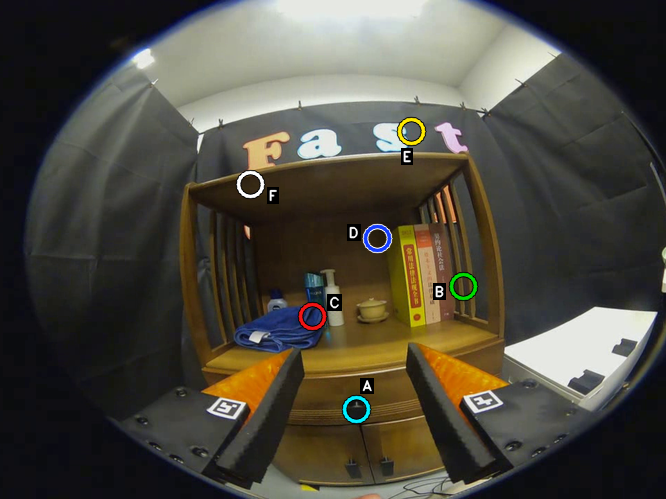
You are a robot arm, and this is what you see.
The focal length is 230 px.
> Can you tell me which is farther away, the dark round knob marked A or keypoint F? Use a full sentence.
Between the dark round knob marked A and keypoint F, the object deeper in the scene is keypoint F.
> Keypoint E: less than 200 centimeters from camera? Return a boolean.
True
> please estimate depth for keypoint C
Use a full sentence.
Judging by eye, keypoint C is 52.9 centimeters from the camera.
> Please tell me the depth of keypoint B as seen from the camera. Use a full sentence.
The depth of keypoint B is 47.9 centimeters.
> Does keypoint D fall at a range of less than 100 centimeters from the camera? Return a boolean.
True
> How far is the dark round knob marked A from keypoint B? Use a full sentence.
Keypoint B lies at a distance from the dark round knob marked A of about 39.8 centimeters.
